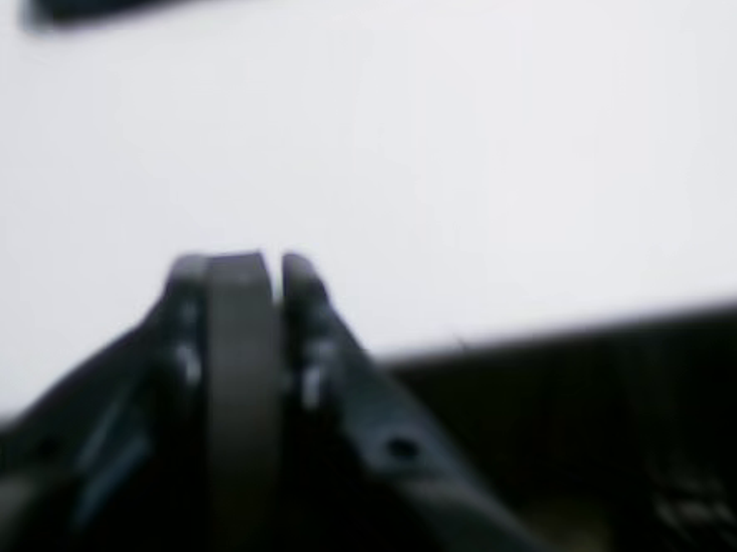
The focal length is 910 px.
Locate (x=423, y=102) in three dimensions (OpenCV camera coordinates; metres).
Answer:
(0.013, -0.045, 0.243)

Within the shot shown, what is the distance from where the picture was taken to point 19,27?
279 millimetres

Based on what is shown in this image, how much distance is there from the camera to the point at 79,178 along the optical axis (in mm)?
250

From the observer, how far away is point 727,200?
0.712ft

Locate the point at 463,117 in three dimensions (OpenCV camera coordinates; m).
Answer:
(0.023, -0.040, 0.239)

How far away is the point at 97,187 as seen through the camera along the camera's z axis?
0.247 meters

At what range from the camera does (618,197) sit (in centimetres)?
22.2

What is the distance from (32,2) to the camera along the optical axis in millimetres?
283

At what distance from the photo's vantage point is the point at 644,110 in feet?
0.758

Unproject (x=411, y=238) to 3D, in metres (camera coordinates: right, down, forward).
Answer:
(0.009, -0.009, 0.226)

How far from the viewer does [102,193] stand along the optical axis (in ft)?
0.807

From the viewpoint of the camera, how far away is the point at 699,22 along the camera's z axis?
0.239 metres

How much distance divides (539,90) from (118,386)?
17.3 cm
